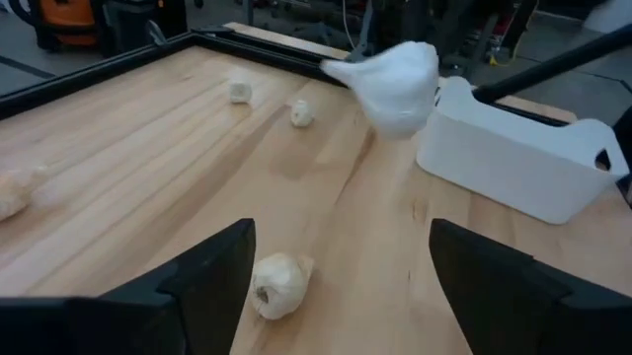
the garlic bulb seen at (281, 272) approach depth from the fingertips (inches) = 3.3
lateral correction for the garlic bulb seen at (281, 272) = left
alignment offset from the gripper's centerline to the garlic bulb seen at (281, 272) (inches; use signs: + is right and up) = [-1.4, -3.0]
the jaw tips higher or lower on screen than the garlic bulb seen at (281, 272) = higher
